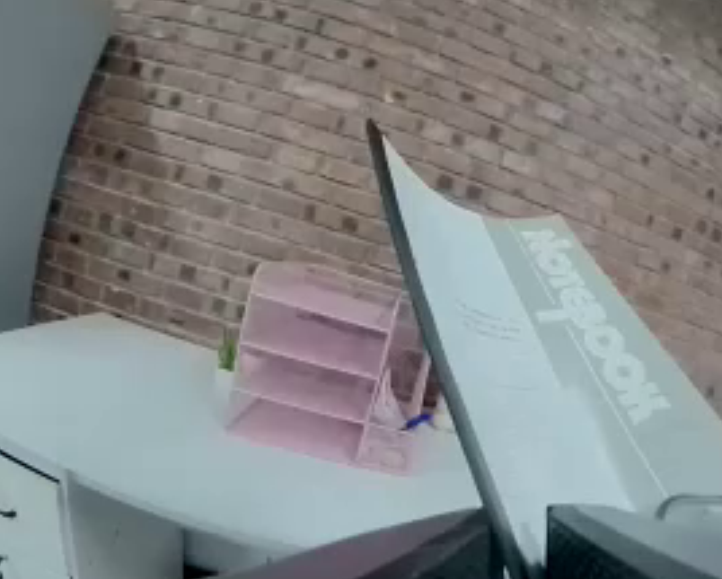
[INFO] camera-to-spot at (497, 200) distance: 100.8 centimeters
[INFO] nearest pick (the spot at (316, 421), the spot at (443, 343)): the spot at (443, 343)
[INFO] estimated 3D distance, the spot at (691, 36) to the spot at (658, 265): 81.2 centimeters
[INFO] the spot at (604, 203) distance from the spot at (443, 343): 110.9 centimeters
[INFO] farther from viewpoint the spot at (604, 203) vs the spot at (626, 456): the spot at (604, 203)
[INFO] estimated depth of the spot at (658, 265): 98.0 centimeters
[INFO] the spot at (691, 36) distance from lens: 91.4 centimeters
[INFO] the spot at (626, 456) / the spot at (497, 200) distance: 97.6 centimeters
